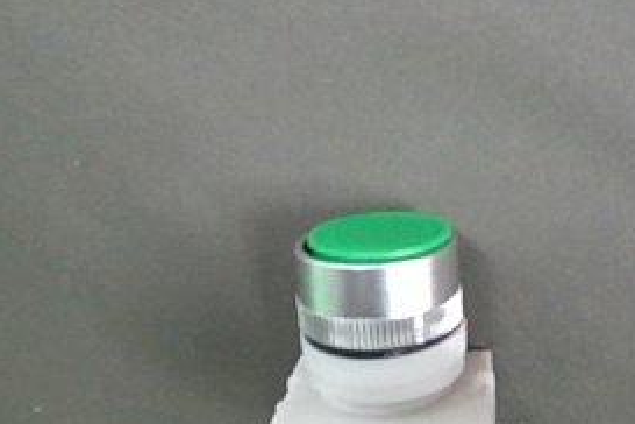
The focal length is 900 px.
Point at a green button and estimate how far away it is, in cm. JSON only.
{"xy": [375, 236], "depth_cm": 14.9}
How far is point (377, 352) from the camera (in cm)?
14.1
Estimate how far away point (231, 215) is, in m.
0.17
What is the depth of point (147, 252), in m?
0.17
